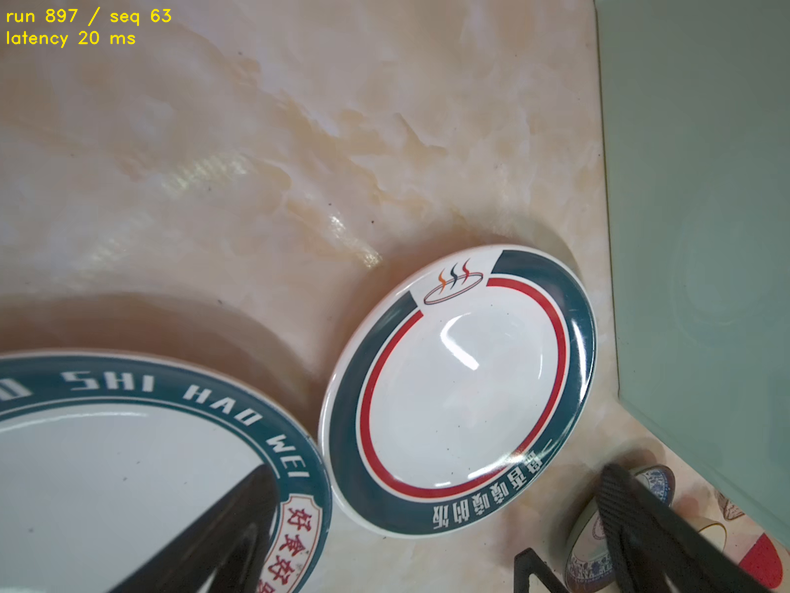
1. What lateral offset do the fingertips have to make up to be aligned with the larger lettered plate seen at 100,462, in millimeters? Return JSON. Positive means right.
{"right_mm": -136}
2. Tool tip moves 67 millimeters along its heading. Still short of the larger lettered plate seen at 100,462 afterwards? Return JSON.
{"estimate": false}
